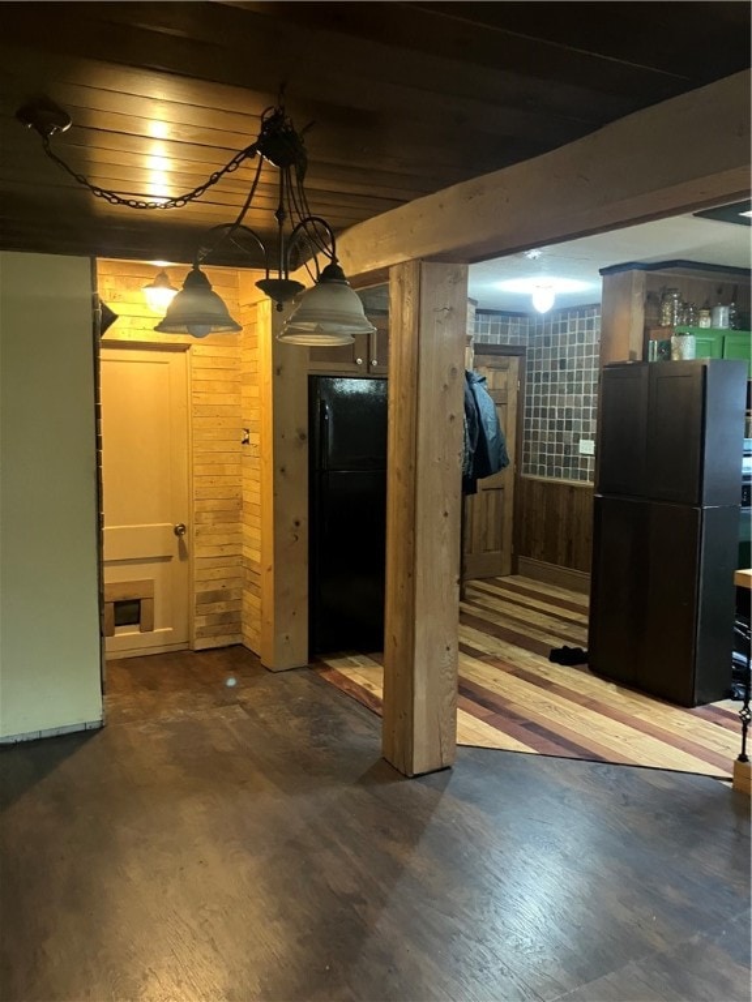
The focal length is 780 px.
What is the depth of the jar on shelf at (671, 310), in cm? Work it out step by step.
Edge pixels: (671, 289), (671, 327)
Physical size: about 24.3 cm
Apparent size = 327 - 289 = 38 px
Depth = focal length * physical size / apparent size = 780 * 24.3 / 38 = 498.8 cm
